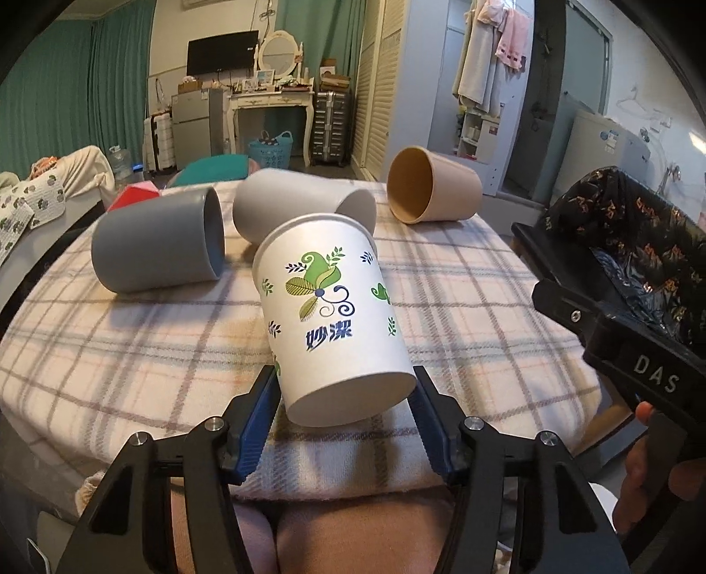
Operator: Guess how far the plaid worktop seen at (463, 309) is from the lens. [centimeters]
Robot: I'd estimate 19.2 centimeters.
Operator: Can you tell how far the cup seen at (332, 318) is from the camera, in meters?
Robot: It's about 0.095 meters away.
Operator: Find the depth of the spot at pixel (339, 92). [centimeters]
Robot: Depth: 178.9 centimeters.
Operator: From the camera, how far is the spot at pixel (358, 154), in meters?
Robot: I'd say 1.978 meters.
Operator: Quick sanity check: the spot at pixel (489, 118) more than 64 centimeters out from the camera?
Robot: Yes.
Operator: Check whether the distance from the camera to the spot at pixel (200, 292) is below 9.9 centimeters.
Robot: No.
